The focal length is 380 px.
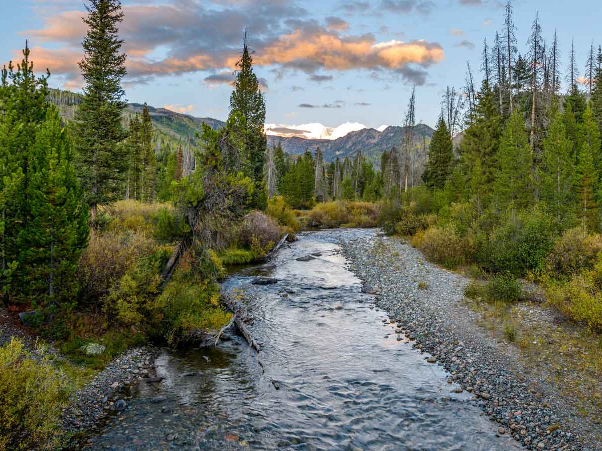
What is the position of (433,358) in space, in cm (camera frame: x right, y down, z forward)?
(442, 440, 1218)

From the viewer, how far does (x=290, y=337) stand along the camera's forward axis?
14489mm

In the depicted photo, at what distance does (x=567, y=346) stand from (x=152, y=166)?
199 feet

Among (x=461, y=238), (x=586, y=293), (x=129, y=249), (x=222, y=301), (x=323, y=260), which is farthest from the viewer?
(x=323, y=260)

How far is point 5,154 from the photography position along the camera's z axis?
468 inches

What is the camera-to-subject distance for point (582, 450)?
22.8 ft

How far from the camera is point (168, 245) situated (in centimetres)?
1726

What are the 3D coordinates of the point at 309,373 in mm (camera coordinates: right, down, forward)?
(285, 4587, 11633)

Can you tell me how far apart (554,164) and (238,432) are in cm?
2897

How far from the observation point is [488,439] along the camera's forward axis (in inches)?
312

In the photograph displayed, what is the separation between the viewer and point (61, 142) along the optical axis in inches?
494

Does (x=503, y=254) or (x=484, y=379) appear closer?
(x=484, y=379)

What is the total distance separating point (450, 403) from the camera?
9533mm

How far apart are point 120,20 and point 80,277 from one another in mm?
20118

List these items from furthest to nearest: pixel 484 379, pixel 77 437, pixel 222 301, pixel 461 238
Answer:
1. pixel 461 238
2. pixel 222 301
3. pixel 484 379
4. pixel 77 437

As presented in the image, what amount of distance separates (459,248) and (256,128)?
81.7 ft

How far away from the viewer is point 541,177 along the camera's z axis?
93.1ft

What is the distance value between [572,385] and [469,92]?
45.9 meters

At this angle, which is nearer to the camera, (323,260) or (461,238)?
(461,238)

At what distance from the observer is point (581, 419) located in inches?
310

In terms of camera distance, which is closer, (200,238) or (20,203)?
(20,203)

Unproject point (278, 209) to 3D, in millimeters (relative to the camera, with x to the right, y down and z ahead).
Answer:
(-2533, -1834, 43905)

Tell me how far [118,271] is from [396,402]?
10.2 metres
